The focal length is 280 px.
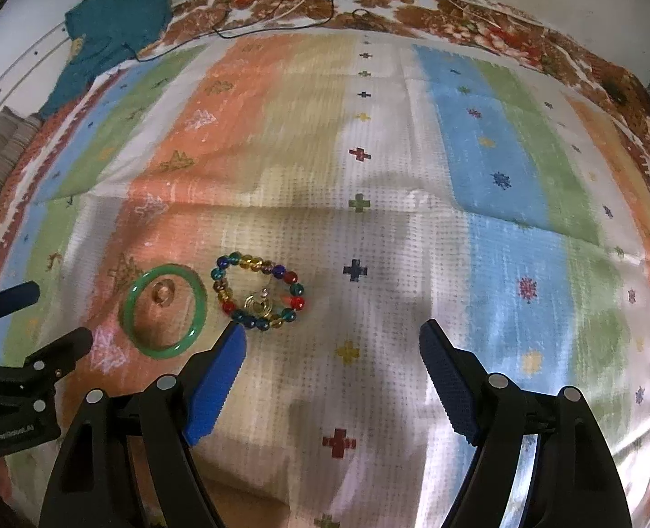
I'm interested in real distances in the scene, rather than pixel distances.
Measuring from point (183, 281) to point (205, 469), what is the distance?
139mm

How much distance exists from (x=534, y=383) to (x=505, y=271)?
9.1cm

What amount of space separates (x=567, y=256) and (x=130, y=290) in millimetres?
389

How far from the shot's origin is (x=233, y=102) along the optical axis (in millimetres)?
285

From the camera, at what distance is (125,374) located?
0.533 feet

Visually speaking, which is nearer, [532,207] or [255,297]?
[255,297]

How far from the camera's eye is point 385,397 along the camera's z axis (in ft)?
0.507

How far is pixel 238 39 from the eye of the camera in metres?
0.378

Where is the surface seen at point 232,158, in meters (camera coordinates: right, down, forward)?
(-0.089, -0.101, 0.244)

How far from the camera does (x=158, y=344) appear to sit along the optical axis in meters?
0.174

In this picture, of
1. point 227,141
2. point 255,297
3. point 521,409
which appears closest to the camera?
point 521,409

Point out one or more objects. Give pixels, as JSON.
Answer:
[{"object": "gold ring", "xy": [259, 307]}, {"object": "bangle", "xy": [163, 310]}]

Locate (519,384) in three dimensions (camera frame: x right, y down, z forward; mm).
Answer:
(138, 89, 151)

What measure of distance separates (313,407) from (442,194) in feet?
0.623

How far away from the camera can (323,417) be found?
0.153m

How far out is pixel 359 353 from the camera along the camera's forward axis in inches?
6.61

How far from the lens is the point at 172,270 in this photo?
19.8cm

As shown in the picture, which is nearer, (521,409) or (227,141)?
(521,409)
